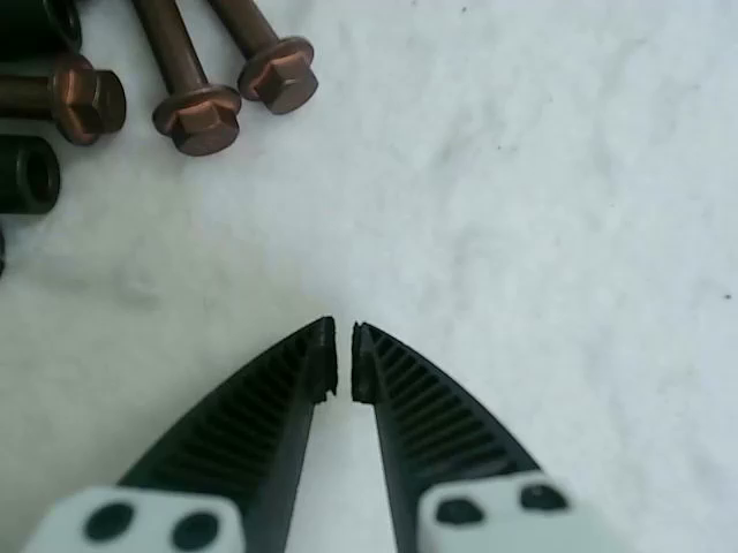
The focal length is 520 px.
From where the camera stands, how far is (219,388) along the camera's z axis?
4.16 inches

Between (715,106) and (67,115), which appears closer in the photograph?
(67,115)

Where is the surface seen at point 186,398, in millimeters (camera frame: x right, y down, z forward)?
(-47, 29, 126)

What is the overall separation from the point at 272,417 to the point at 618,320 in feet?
0.311

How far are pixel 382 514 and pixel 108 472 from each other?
0.066 m

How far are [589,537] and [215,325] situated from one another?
0.093 m

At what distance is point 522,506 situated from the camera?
76 millimetres

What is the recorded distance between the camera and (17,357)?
12.2 cm

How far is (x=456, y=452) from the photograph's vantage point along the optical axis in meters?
0.090

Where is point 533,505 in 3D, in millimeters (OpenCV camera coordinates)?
(22, 33, 76)

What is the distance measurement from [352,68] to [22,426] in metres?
0.118

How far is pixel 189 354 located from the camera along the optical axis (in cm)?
12.7

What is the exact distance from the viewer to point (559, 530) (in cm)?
7.1

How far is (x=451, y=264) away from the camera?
135mm

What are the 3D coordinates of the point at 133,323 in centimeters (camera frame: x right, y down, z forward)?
(-5.9, 1.1, 12.6)

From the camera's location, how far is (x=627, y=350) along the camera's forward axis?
0.140m

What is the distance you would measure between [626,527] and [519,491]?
0.263 feet

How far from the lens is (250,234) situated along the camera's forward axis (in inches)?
5.11

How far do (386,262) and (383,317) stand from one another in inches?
0.56
